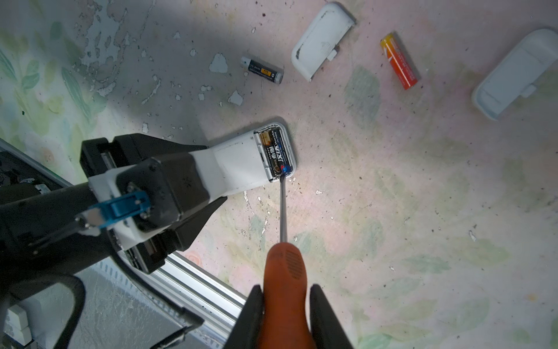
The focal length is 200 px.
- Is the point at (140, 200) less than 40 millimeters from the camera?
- no
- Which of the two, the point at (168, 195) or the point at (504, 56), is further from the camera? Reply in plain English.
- Farther: the point at (504, 56)
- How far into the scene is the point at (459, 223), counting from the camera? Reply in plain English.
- Approximately 189 millimeters.
